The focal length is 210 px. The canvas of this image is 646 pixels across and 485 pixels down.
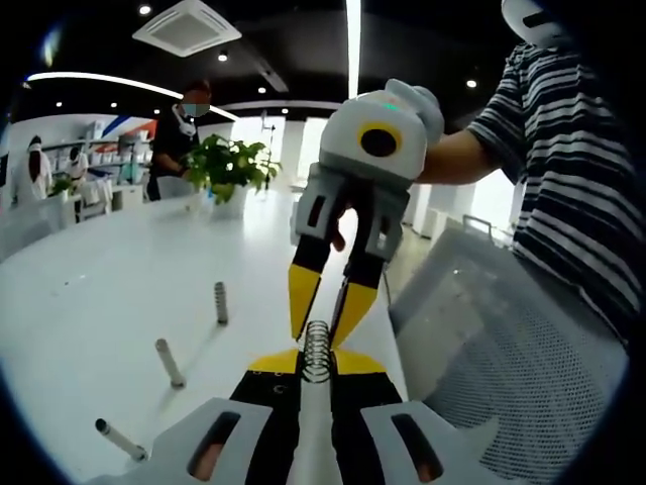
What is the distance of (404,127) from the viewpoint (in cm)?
10.8

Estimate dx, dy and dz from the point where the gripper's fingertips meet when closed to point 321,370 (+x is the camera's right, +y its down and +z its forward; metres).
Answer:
(-0.002, 0.002, -0.019)

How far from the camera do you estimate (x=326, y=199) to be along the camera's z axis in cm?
15.4

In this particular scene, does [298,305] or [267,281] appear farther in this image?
[267,281]

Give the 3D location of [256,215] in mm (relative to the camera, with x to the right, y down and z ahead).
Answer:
(-256, -145, 851)

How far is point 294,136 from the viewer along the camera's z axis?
4.447m

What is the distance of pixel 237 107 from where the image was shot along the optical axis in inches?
160.75

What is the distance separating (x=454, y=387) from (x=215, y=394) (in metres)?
0.253

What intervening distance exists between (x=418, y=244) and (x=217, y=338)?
4.167 m

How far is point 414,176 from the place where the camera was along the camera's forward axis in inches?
5.49

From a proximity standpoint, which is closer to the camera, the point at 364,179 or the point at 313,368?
the point at 313,368

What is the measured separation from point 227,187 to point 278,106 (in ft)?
15.602

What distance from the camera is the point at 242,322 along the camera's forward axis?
254 millimetres

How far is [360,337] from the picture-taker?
0.851ft

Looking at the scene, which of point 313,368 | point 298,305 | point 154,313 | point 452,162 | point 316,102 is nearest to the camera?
point 313,368

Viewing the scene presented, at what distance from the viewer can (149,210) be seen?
0.777 meters

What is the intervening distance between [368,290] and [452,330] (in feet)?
0.595

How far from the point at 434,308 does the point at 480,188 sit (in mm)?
4515

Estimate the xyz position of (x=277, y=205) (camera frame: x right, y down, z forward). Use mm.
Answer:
(-228, -247, 1141)

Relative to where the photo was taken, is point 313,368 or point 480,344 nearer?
point 313,368

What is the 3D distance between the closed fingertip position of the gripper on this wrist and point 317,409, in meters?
0.094

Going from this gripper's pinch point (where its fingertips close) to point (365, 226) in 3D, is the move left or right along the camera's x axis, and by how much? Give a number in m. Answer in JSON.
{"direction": "right", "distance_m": 0.032}

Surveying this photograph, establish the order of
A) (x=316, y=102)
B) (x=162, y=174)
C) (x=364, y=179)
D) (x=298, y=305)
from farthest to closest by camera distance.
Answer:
(x=316, y=102) > (x=162, y=174) > (x=364, y=179) > (x=298, y=305)

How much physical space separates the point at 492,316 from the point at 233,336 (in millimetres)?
312

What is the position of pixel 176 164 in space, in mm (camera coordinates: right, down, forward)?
(-863, -524, 1007)

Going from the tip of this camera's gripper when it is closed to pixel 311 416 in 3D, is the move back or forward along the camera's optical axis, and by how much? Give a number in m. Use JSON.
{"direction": "forward", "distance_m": 0.031}

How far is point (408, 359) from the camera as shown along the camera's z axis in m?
0.257
